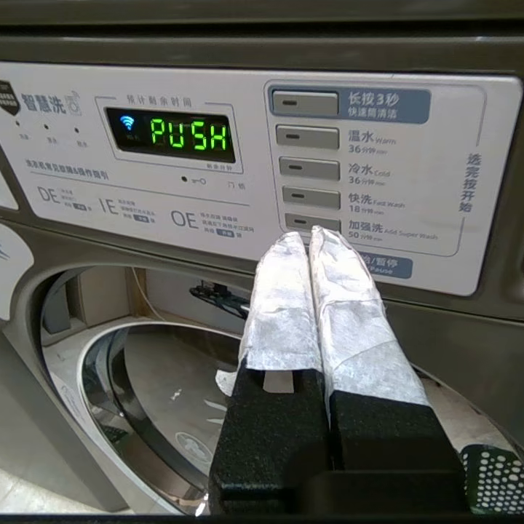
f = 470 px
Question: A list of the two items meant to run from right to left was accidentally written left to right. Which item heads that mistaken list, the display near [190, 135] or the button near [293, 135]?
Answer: The display

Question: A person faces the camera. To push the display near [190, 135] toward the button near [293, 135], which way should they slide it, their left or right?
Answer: Left

